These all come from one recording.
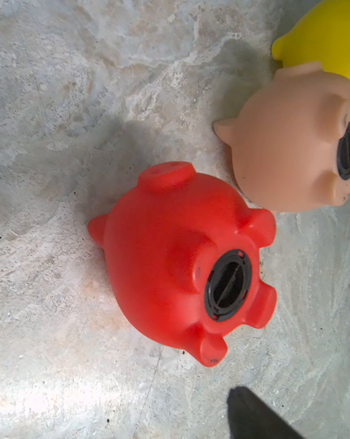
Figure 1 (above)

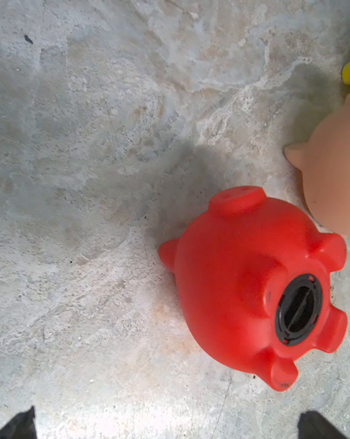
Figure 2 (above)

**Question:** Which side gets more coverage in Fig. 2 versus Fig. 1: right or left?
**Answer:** Left.

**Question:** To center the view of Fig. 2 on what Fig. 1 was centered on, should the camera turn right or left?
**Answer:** Right.

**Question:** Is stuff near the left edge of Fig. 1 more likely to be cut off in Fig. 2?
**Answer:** No.

